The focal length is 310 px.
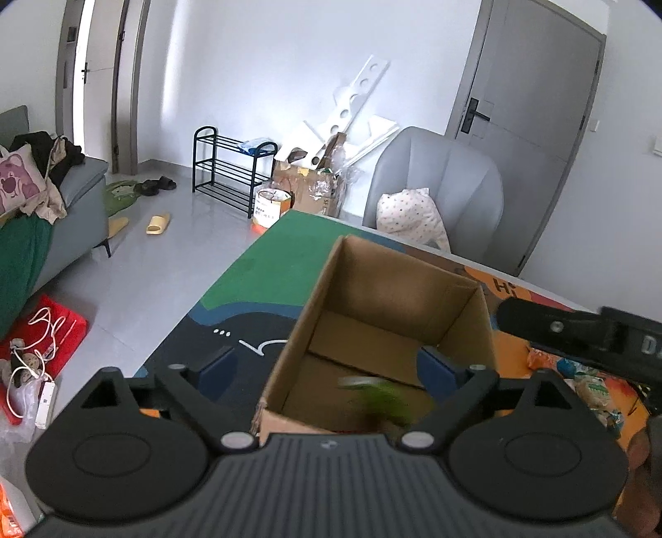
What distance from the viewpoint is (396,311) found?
0.33 m

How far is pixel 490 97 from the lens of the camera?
1.43m

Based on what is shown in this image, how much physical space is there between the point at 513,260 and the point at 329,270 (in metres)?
2.10

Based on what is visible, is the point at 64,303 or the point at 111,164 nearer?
the point at 64,303

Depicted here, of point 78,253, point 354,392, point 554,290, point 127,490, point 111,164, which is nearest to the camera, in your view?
point 127,490

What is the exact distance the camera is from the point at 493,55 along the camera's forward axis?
127.5 cm

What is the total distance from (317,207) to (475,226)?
3.497 ft

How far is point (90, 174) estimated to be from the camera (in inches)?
41.62

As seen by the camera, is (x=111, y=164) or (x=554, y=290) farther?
(x=111, y=164)

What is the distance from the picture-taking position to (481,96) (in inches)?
56.90

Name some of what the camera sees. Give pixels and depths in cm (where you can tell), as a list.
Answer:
- green snack packet (380, 397)
- grey armchair (438, 195): 103.3 cm
- shoe rack (232, 165): 215.9 cm
- open cardboard box (396, 290): 31.9 cm

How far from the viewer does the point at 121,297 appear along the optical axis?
3.996 ft

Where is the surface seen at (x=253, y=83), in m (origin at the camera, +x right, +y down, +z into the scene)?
(-0.519, -1.343, 1.792)

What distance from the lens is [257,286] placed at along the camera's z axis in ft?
1.24

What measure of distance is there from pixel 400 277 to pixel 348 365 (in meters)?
0.10

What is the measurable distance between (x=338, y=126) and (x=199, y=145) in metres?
1.17

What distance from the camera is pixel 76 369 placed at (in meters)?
0.86

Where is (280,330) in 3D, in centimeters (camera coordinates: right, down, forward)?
(-5.1, 5.7, 32.8)
